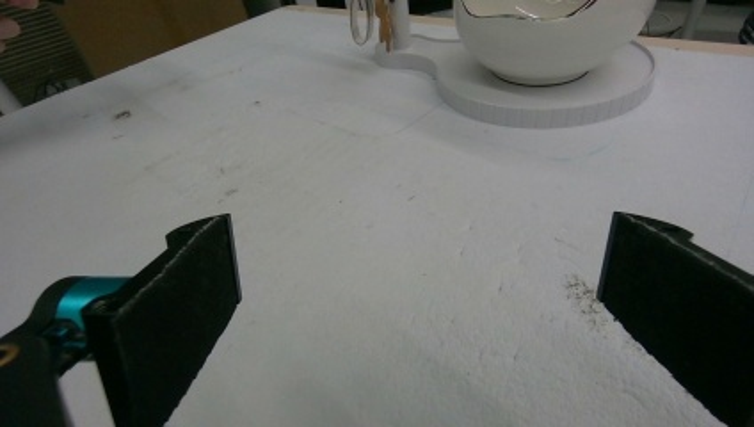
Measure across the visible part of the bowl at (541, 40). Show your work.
Physical size: about 10.6 cm
Edge pixels: (465, 42), (626, 42)
Size in pixels = 626 - 465 = 161 px
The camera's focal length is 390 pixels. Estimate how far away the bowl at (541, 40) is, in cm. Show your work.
Depth = focal length * physical size / size in pixels = 390 * 10.6 / 161 = 25.7 cm
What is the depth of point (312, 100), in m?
0.362
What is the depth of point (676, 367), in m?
0.073
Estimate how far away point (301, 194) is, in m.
0.255
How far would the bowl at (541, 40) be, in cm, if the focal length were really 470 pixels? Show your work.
Depth = focal length * physical size / size in pixels = 470 * 10.6 / 161 = 30.9 cm
